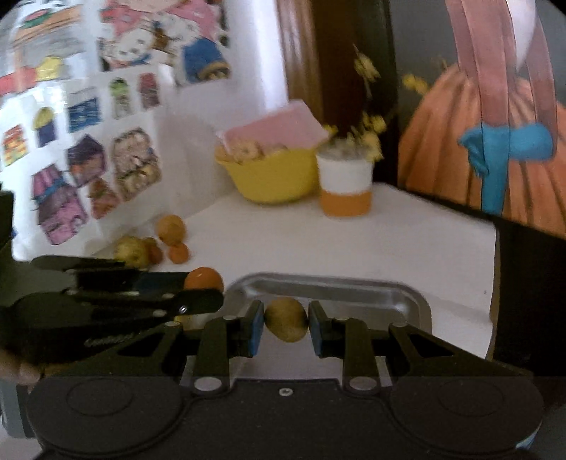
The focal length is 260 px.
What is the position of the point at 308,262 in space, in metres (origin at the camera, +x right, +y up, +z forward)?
(0.026, -0.022, 0.317)

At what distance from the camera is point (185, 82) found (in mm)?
372

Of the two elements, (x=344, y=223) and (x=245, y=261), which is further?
(x=344, y=223)

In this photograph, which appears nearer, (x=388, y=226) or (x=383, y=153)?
(x=388, y=226)

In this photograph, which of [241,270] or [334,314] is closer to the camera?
[334,314]

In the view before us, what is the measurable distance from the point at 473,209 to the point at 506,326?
0.425 m

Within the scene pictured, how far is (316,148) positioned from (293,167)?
0.153 feet

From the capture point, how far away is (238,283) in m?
0.283

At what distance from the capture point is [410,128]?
22.05 inches

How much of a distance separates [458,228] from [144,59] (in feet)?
1.814

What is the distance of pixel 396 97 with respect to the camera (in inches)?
21.10

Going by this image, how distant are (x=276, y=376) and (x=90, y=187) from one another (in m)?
0.343

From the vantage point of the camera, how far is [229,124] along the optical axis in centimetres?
47.9

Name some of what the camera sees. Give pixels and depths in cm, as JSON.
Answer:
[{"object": "small brownish-green oval fruit", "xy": [287, 318], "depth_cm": 12.0}]

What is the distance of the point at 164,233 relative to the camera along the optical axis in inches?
14.38

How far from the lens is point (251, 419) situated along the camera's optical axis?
0.045 m

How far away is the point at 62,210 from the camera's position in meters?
0.269

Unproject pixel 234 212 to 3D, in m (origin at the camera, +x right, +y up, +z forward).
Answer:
(-0.090, 0.056, 0.451)
